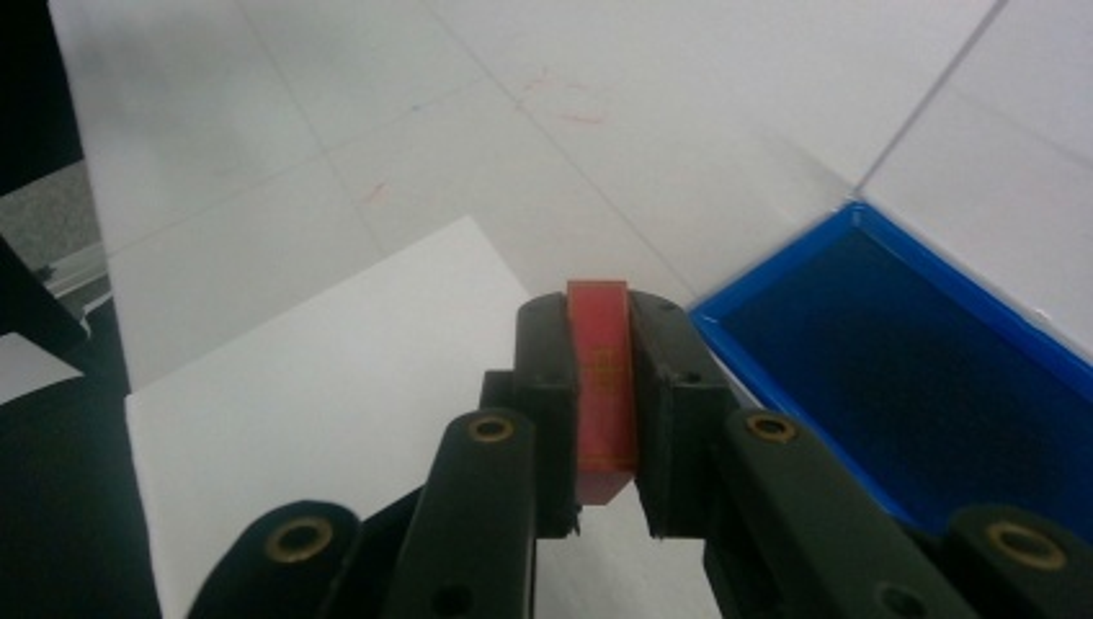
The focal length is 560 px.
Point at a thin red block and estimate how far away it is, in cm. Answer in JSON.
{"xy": [596, 300], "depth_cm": 10.5}
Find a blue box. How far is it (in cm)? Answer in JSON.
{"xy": [859, 336], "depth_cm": 17.7}
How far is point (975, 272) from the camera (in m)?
0.20
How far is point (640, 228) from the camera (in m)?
0.23
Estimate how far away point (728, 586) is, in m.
0.07
